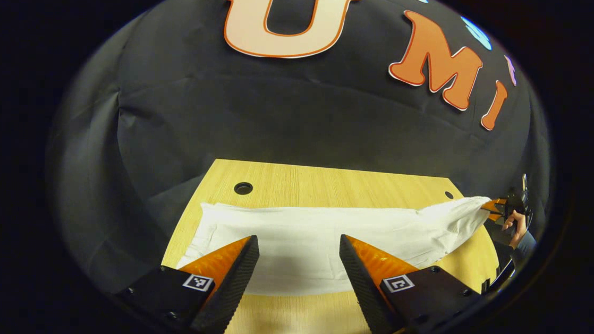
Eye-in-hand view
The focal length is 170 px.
Between point (235,215) and point (383,259), the one that comes first in depth is point (383,259).
Looking through the camera, point (272,134) is about 49.2 centimetres away.
Going straight from point (218,168) to point (260,256) covers 38.9 centimetres.
The distance from the camera to point (218,168) is 56.3 centimetres.
Comparing how far point (210,125) and point (425,159) are from the camera, the farther is point (425,159).
The distance between the lens and point (260,256) is 30.1 centimetres.
Measured point to point, point (210,125) and point (235,215) are 30.7 centimetres apart.
